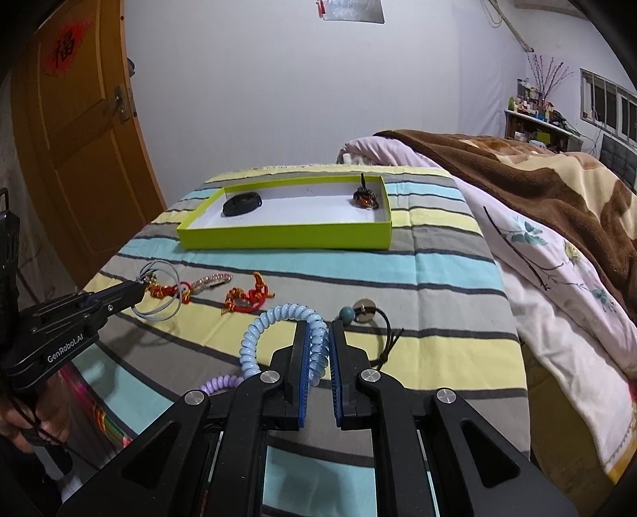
camera range gap the spot at pixel x=496, y=118 over the spot at pixel x=358, y=96 - 233 millimetres
the spot at pixel x=199, y=379 vs the spot at pixel x=143, y=97 nearer - the spot at pixel x=199, y=379
lens-to-spot at pixel x=198, y=251 distance - 308 millimetres
